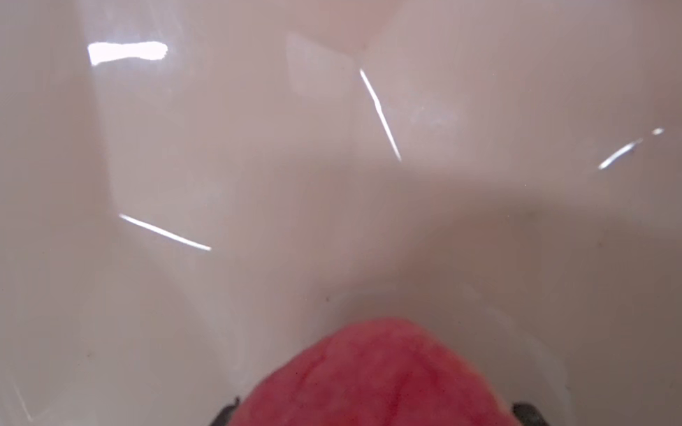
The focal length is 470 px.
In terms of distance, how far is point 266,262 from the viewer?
0.384 ft

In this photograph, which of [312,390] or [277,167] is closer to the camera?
[312,390]

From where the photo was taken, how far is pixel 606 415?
0.103m

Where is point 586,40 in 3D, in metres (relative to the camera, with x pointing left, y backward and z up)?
(-0.047, -0.084, 0.031)

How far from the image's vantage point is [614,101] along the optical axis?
0.087 meters

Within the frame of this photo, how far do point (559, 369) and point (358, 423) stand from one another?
0.194ft

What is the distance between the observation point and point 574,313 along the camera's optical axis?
0.104m

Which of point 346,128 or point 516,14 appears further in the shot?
point 346,128

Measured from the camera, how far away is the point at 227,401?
0.118m

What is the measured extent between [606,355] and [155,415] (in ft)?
0.340

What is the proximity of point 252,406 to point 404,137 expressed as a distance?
61 mm

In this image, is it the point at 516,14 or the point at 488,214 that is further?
the point at 488,214

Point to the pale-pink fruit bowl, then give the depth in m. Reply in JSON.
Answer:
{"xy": [295, 46], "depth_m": 0.101}

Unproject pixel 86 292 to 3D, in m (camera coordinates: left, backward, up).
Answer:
(0.057, -0.114, -0.016)

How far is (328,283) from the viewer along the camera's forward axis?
116mm

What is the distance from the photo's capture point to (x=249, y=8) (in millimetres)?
98

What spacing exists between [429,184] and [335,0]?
0.044 metres

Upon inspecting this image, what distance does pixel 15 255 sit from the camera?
0.355ft
